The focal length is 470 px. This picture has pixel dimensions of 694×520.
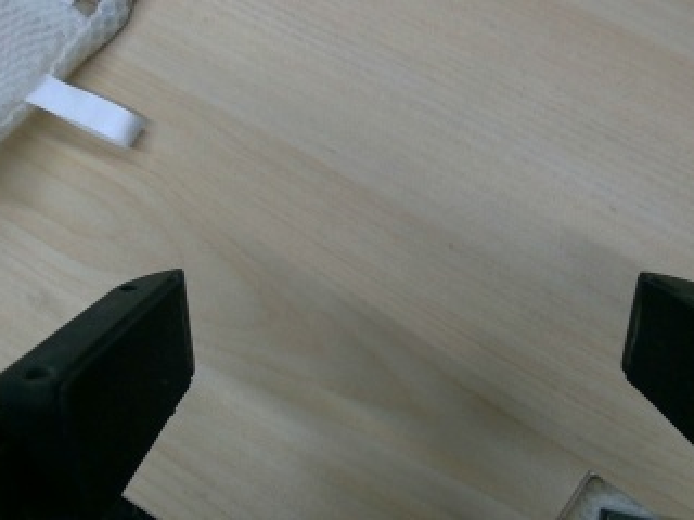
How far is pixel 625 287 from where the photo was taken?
0.128 metres

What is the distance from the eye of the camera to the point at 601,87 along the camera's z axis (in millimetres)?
136

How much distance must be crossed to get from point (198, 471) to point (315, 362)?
0.142 feet

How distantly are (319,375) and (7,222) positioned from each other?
0.348 ft

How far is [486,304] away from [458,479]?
0.048m

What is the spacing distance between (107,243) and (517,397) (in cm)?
12.6

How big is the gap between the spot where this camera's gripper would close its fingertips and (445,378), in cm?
3.4

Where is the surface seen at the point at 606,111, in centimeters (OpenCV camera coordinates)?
(7.6, -4.4, 13.5)

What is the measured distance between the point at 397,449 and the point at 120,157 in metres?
0.119

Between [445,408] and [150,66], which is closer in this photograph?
[445,408]

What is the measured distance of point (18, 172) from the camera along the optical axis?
5.85 inches

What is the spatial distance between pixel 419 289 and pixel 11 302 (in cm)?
12.0

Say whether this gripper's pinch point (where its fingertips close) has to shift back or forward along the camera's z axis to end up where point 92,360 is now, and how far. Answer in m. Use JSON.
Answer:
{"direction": "back", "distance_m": 0.049}

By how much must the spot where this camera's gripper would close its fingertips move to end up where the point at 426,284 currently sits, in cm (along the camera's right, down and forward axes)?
(0.9, 0.1, 2.0)

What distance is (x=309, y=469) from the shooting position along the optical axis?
128 mm

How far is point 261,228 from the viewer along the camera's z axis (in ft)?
0.456

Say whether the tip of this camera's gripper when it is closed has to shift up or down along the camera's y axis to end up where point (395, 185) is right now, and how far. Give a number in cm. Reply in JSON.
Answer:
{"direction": "up", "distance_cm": 2.8}

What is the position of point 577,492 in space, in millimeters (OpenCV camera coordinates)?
(61, 62, 121)

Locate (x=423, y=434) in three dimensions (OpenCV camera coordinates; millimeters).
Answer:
(21, 47, 127)

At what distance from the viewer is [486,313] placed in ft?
0.426

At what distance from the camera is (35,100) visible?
14.0cm

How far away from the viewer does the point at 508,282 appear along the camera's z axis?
130mm

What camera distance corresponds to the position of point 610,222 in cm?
13.0

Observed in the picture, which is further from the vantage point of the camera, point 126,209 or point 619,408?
point 126,209
